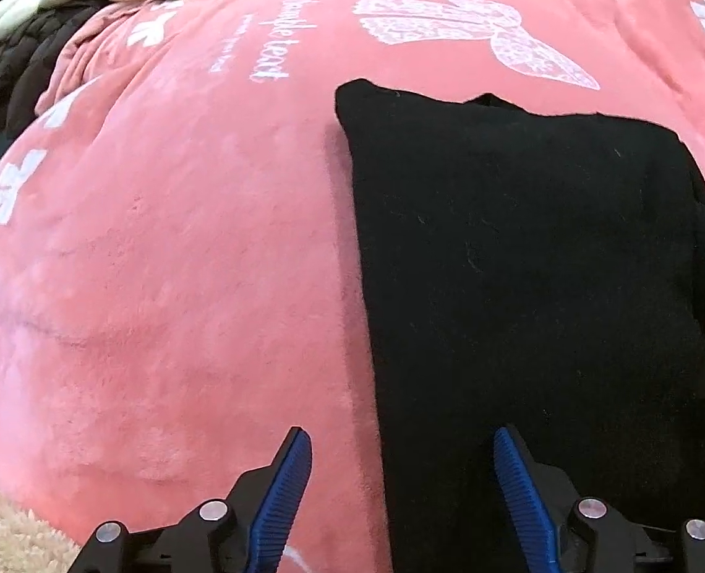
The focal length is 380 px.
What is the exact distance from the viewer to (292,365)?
0.157 meters

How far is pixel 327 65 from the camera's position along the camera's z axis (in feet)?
0.864

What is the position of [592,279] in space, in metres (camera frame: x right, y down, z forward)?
(0.100, -0.006, 0.137)

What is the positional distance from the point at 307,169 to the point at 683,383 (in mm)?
214

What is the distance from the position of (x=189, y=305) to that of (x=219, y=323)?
0.021 m

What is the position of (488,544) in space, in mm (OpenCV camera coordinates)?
(46, 90, 104)

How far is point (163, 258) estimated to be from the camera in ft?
0.626

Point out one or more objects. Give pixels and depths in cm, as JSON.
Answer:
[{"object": "pink plush blanket", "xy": [167, 295], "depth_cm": 18.0}, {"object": "black cloth", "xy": [532, 307], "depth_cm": 13.6}]

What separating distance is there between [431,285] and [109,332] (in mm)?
167

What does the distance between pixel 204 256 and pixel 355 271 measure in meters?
0.080

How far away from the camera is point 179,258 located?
0.189 meters

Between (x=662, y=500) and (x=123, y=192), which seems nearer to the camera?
(x=662, y=500)

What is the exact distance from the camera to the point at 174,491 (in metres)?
0.136

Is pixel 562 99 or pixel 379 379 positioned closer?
pixel 379 379

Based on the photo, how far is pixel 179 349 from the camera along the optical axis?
166mm

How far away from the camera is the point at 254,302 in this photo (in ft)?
0.565

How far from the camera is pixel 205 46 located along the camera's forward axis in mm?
348

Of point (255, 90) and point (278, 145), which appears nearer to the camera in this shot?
point (278, 145)
